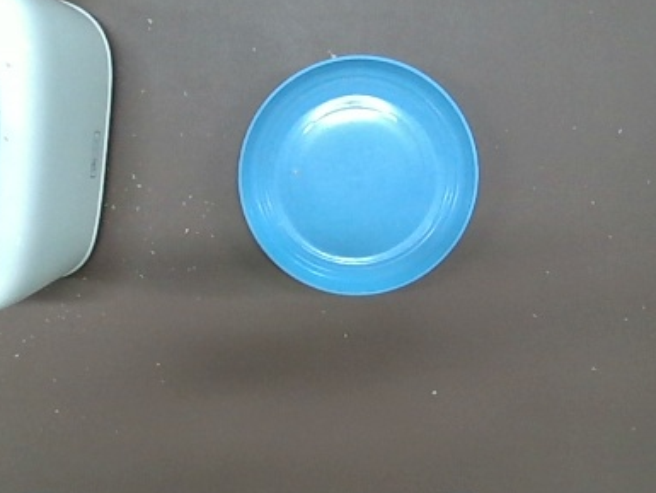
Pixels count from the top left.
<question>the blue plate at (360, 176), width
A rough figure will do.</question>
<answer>~20 cm</answer>
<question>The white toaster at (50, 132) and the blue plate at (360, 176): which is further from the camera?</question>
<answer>The blue plate</answer>
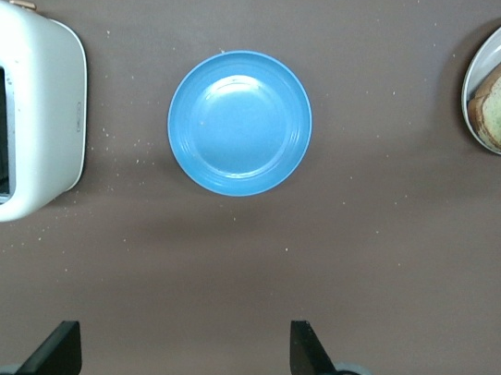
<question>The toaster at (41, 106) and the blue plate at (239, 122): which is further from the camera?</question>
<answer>The blue plate</answer>
